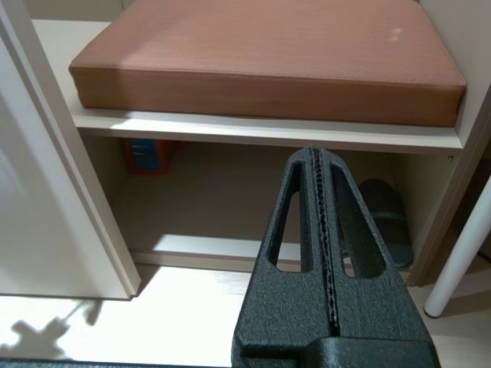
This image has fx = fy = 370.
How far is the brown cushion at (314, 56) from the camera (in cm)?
66.4
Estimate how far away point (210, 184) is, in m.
1.056
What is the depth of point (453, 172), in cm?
65.4
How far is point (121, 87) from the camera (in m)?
0.653
